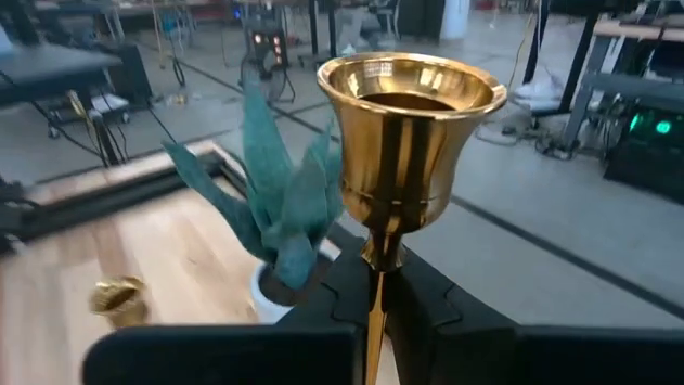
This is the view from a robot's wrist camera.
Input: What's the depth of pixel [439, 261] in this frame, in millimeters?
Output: 1718 millimeters
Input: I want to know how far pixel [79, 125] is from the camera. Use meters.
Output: 2.964 meters
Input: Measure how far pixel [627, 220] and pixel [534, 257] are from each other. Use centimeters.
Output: 69.5 centimeters
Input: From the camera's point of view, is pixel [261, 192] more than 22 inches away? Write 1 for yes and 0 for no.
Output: 0
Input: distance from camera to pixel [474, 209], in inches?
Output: 82.0 inches
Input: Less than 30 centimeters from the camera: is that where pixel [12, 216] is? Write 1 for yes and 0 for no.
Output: 0
